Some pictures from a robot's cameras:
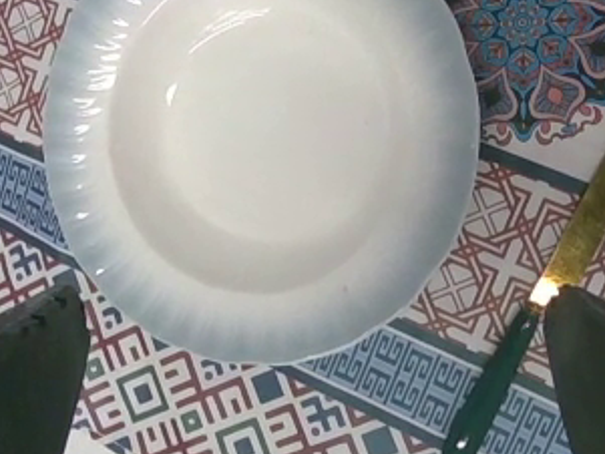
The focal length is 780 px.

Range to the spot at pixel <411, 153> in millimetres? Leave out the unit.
331
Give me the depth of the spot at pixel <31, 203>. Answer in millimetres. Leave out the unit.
433
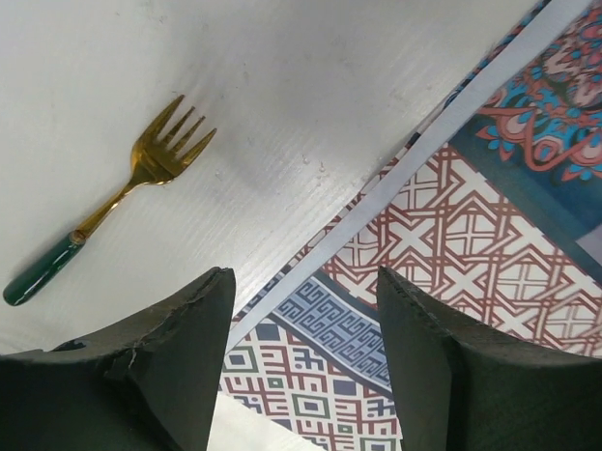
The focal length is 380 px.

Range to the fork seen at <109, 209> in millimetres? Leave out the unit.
194
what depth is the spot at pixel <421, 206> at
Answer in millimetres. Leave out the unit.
169
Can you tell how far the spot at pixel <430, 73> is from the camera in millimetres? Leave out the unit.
142
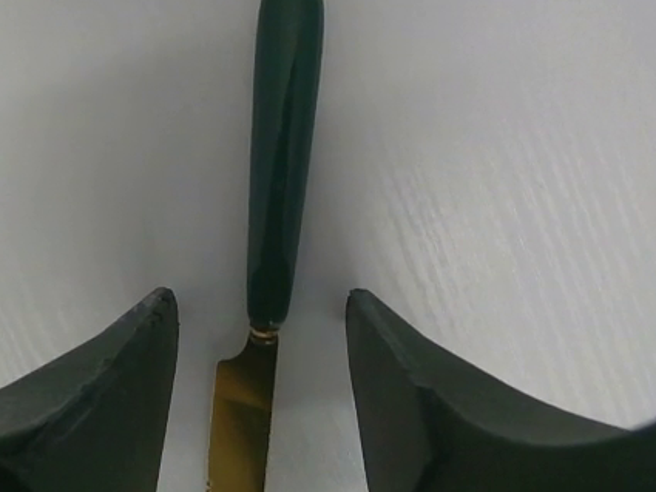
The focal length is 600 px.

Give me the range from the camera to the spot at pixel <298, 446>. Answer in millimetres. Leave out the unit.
156
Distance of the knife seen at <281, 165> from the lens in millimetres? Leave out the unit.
137
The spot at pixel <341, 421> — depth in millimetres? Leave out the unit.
155
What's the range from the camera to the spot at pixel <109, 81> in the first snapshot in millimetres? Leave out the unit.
376
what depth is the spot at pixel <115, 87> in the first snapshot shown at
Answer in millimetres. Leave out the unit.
378
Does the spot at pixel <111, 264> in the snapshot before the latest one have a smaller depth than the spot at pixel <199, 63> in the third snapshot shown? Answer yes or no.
no
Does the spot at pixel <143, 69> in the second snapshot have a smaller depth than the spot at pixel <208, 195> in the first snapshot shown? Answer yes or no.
yes
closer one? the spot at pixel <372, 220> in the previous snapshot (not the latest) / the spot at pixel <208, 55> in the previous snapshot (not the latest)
spot at pixel <208, 55> in the previous snapshot (not the latest)
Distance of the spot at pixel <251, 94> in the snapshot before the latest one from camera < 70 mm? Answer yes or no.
no
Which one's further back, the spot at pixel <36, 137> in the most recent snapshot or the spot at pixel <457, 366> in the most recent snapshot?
spot at pixel <36, 137> in the most recent snapshot
